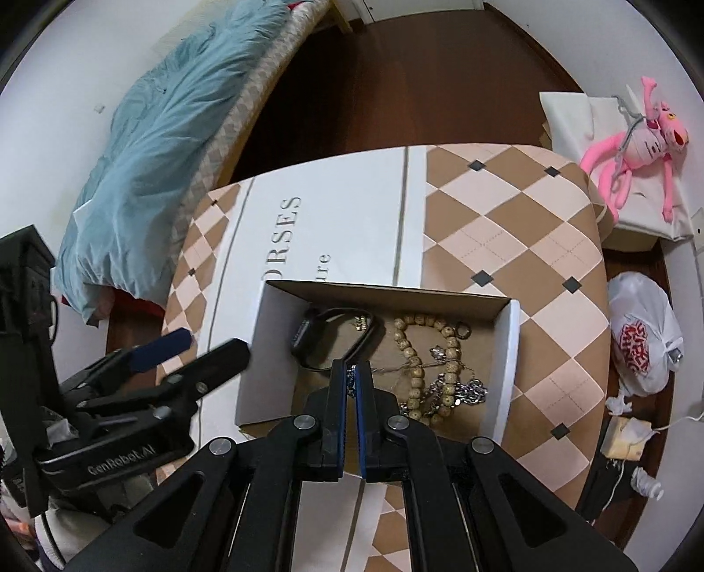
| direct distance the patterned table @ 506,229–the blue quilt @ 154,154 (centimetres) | 56.7 |
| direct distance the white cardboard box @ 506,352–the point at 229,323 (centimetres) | 28.8 |
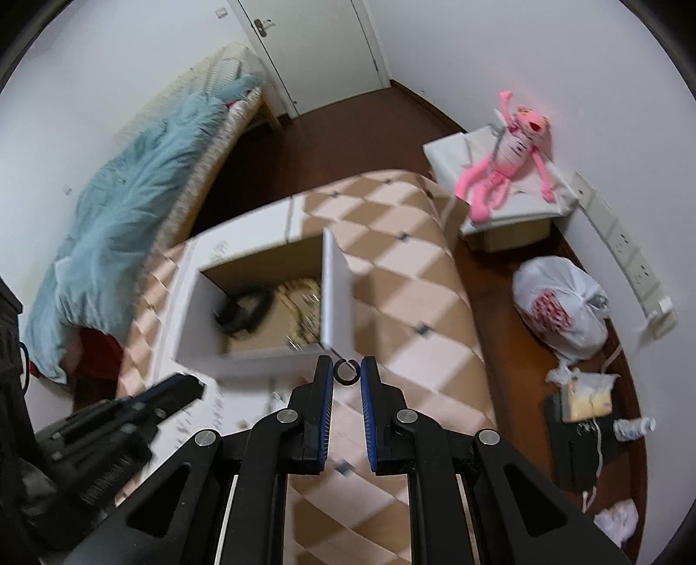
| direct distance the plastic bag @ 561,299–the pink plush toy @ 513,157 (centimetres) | 41.1 |
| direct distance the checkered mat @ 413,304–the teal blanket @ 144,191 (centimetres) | 75.6 |
